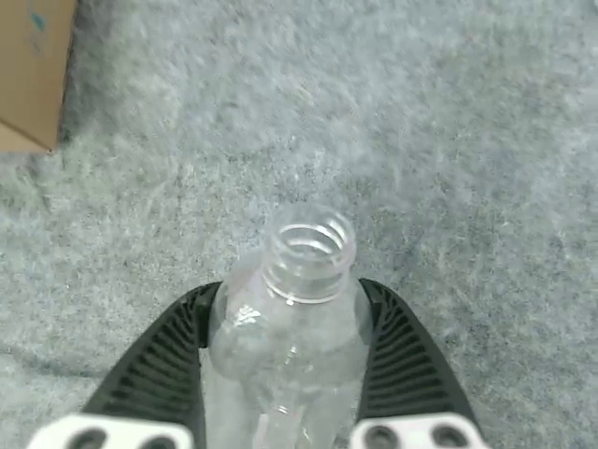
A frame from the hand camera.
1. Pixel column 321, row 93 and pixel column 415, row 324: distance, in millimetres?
I'd say 122 millimetres.
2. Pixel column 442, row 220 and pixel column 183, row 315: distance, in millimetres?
I'd say 119 millimetres.
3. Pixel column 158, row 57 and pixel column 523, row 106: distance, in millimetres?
I'd say 168 millimetres.
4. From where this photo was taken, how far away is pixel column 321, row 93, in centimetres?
About 19.2 centimetres from the camera.
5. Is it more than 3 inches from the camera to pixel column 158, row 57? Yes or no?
Yes.
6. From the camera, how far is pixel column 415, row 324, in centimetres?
10.8 centimetres from the camera.
